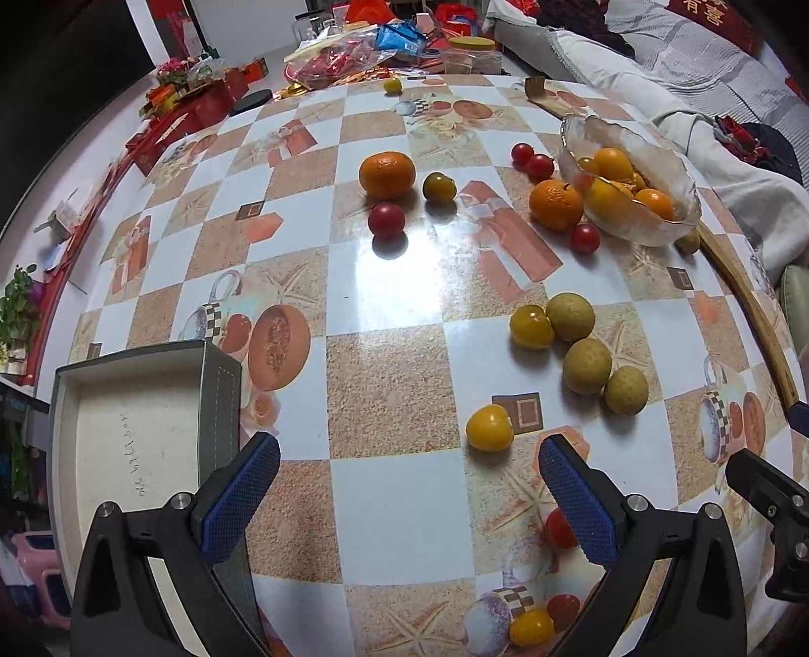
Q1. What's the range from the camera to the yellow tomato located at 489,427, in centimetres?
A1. ~12.8 cm

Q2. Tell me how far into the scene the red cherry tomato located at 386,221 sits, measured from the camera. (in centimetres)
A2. ~17.7 cm

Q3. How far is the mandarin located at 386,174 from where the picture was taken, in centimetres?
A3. ~18.2 cm

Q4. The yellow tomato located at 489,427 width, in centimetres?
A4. ~2.1 cm

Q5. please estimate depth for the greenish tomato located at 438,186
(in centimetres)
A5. ~18.5 cm

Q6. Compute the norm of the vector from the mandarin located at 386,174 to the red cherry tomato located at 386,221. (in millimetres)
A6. ~37 mm

